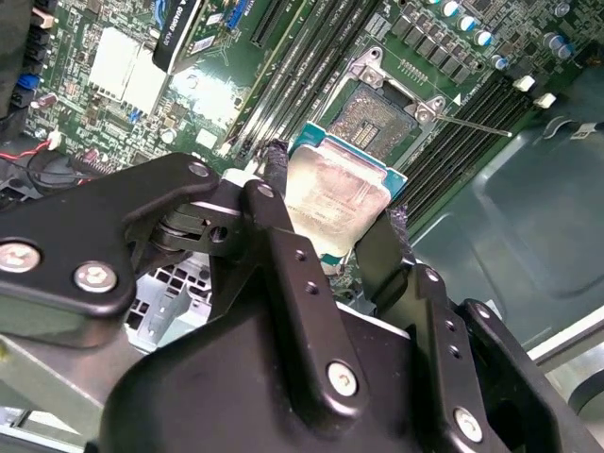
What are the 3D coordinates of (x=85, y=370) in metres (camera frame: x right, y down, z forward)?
(-0.034, 0.023, 0.058)

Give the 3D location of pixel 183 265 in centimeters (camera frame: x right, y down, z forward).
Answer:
(-11.4, 4.0, 36.5)

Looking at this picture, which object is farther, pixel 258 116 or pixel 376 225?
pixel 258 116

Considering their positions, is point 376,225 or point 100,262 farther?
point 376,225

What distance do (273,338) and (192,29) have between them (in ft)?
0.521

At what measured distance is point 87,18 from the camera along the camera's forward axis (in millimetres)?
236

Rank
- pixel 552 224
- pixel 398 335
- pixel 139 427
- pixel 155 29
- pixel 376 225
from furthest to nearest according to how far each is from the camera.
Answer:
1. pixel 155 29
2. pixel 552 224
3. pixel 376 225
4. pixel 398 335
5. pixel 139 427

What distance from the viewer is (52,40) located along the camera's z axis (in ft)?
0.800

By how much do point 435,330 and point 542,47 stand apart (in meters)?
0.234

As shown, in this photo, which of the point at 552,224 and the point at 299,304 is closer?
the point at 299,304

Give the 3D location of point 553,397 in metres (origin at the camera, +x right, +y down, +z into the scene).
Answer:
(0.060, 0.041, 0.088)

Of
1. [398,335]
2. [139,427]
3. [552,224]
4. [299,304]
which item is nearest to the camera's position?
[139,427]

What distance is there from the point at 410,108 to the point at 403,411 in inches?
8.90

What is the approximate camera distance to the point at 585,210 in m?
0.196

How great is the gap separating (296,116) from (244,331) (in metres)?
0.216

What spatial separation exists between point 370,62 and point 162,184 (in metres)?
0.195

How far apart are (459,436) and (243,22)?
24.4 cm

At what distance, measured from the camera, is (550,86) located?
0.810 feet

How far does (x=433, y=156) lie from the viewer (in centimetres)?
27.7

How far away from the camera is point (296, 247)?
0.088 meters

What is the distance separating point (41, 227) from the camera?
6.4 centimetres

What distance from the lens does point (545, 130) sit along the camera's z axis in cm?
24.6

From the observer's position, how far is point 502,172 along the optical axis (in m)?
0.270
